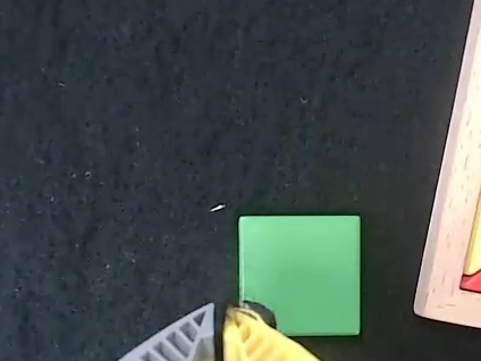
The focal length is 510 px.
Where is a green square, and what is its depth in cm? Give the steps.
Pixel: (297, 260)
Edges: (239, 275), (360, 275)
Span in pixels = 360 − 239 = 121 px
Actual span ≈ 3.5 cm
Depth = focal length × actual span / span in pixels = 510 × 3.5 / 121 = 14.8 cm
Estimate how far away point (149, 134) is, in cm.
15.8
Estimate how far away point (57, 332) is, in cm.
15.9
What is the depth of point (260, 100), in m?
0.158
